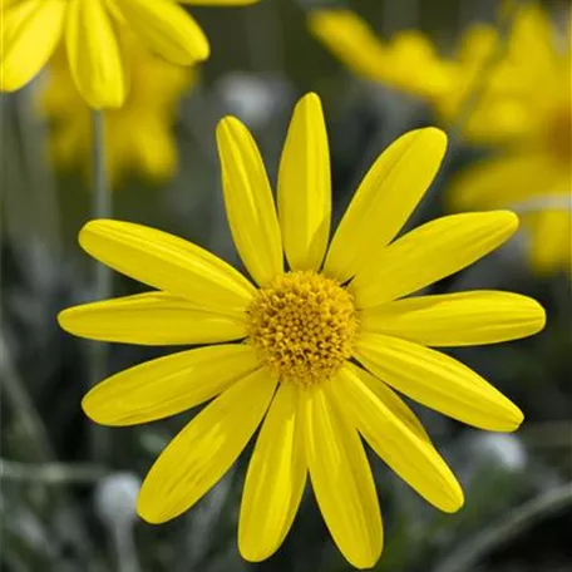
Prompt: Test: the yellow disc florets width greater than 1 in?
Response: Nope

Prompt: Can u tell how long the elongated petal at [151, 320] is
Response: Estimated 0.8 in.

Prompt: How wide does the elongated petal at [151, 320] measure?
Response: Roughly 0.2 in.

